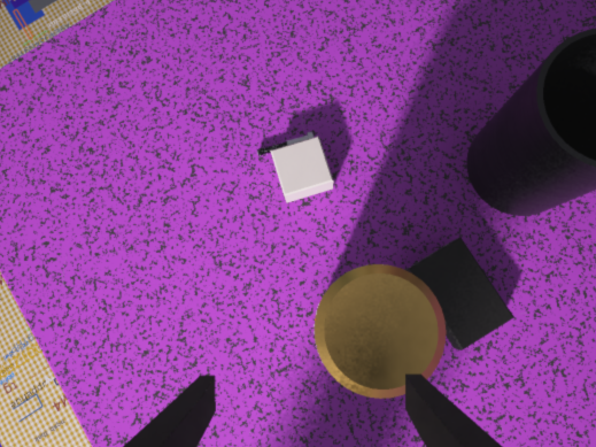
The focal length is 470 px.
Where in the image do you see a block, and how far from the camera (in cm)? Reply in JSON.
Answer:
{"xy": [462, 293], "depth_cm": 29.5}

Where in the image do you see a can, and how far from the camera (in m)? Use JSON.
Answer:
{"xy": [379, 330], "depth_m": 0.184}

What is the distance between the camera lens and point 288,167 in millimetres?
312

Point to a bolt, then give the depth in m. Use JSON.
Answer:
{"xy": [285, 143], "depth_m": 0.333}

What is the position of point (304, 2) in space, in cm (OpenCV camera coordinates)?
(0.5, -17.0, 35.8)

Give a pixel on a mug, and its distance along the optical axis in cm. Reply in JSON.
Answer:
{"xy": [594, 113], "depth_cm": 28.3}

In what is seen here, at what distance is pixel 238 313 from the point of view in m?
0.321

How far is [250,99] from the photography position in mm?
347

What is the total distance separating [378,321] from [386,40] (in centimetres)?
24.3

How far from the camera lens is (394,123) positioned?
0.338 meters

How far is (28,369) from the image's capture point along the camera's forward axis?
3.711ft

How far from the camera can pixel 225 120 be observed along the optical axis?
34.5 cm

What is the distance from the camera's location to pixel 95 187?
1.121ft

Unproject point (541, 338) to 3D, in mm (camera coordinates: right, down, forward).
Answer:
(162, 76, 307)

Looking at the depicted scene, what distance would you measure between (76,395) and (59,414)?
37.56 inches

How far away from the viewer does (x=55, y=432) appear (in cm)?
110.3
